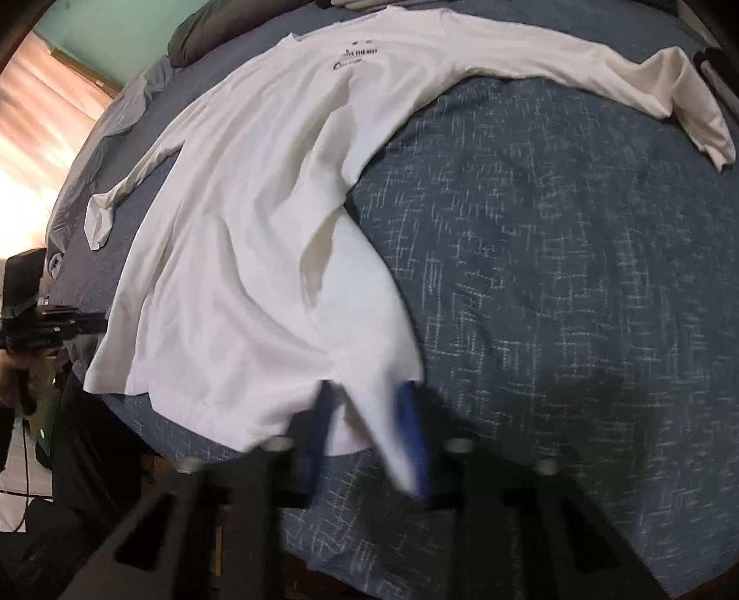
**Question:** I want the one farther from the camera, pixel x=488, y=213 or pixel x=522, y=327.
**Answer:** pixel x=488, y=213

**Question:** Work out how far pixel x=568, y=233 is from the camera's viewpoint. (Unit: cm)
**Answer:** 13.3 cm

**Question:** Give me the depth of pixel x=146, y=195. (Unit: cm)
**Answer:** 36.0 cm

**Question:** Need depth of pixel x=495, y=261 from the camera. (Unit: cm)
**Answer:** 14.5 cm

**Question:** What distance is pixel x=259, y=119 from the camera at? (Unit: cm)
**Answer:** 28.3 cm

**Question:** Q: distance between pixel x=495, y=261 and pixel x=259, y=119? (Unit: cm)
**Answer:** 31.0 cm

